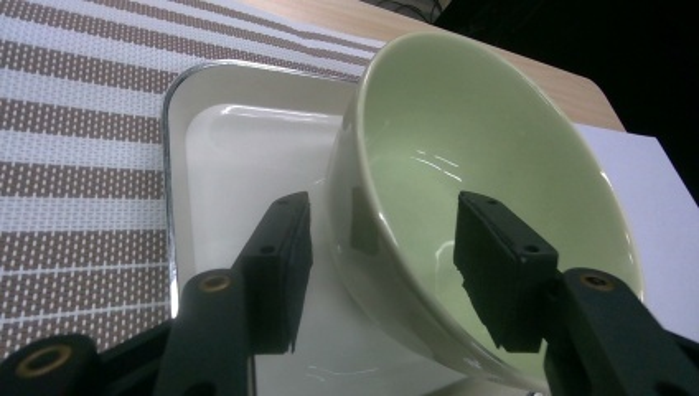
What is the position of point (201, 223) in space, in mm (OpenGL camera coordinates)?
(-52, -9, -126)

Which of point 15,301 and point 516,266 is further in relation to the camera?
point 15,301

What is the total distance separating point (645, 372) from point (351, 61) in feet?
0.65

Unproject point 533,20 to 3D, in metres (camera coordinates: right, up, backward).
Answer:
(0.606, 0.586, -1.174)

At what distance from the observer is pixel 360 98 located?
3.04 inches

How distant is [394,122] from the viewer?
14.7 centimetres

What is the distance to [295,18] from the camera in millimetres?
224

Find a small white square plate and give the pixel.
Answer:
(239, 165)

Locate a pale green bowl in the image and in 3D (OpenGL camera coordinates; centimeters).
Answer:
(462, 165), at (5.3, 1.5, -16.8)

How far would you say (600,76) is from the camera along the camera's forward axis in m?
1.10

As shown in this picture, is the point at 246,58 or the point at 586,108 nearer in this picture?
the point at 246,58

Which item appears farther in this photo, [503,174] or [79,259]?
[503,174]

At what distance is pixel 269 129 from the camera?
0.508 feet

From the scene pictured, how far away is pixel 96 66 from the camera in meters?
0.13

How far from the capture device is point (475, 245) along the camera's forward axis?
3.47 inches

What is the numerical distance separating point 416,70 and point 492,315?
8.7 cm

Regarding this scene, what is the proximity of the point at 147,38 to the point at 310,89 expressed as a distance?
70mm

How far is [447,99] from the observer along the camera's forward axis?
14.7 centimetres

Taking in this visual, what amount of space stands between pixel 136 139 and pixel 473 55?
0.425ft
